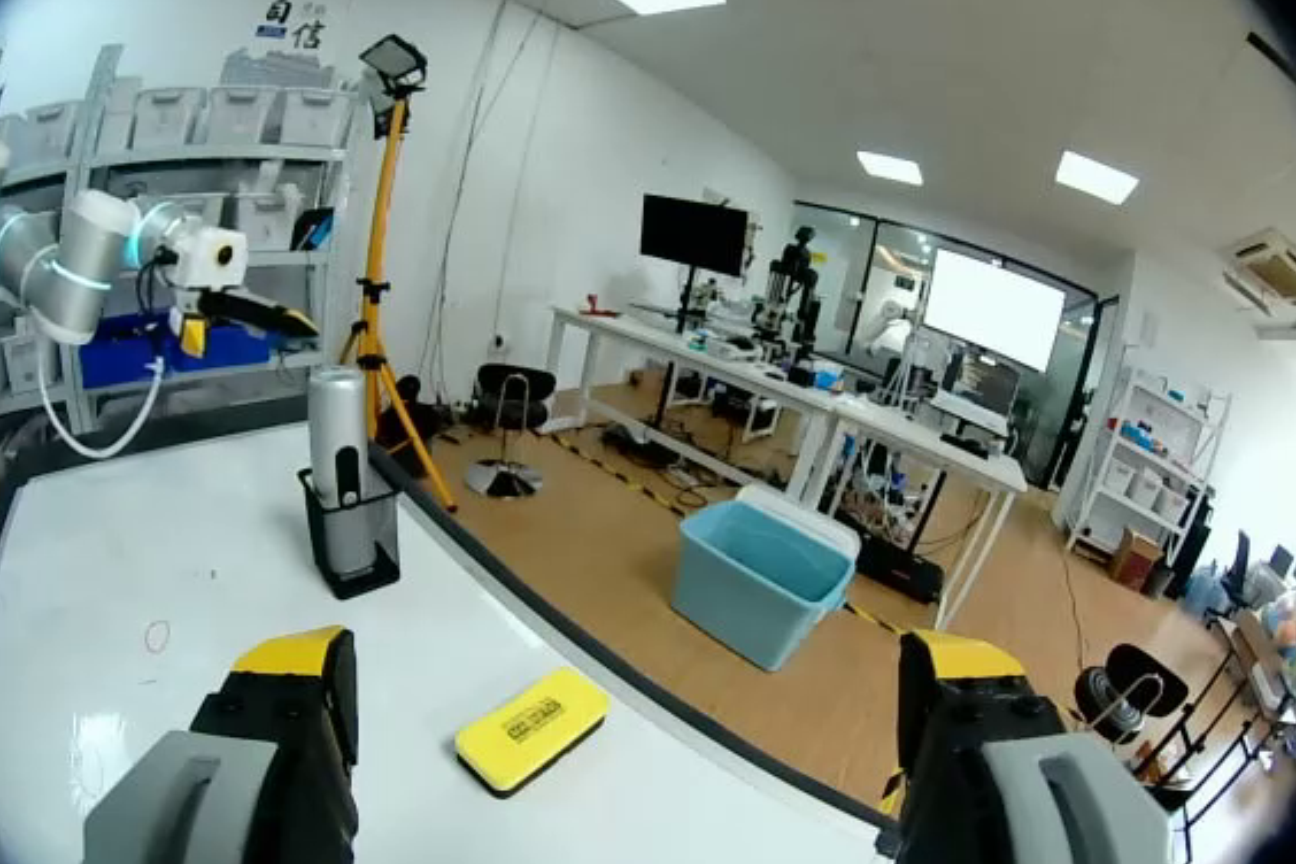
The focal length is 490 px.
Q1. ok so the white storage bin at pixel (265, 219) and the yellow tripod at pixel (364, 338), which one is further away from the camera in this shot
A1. The yellow tripod.

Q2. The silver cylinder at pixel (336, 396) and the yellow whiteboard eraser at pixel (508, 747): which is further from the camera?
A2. The silver cylinder.

